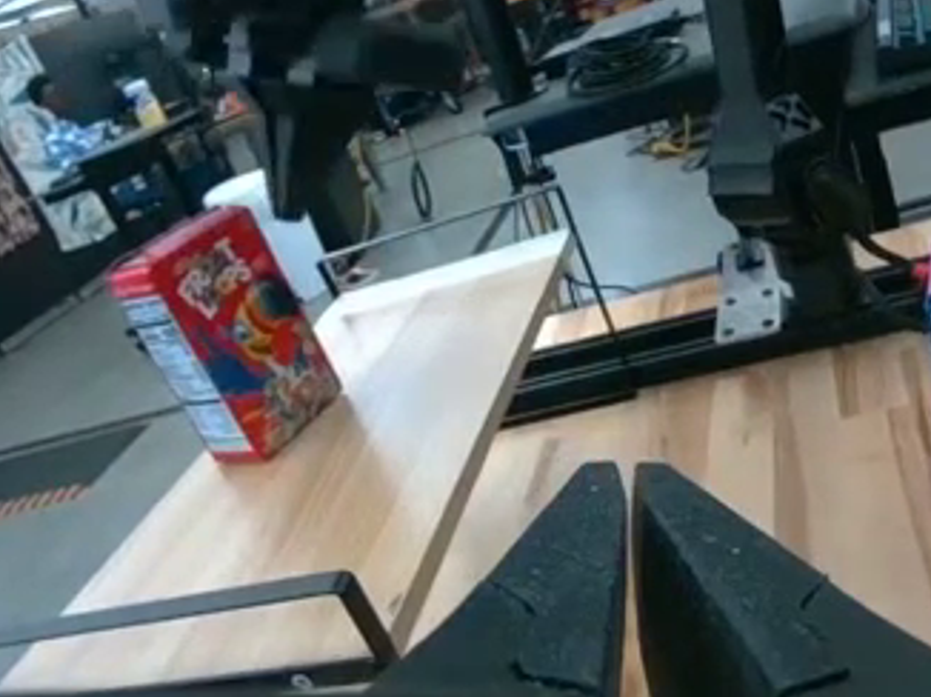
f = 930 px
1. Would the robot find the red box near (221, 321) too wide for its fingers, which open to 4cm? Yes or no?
Yes.
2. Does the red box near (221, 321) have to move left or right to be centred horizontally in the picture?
right
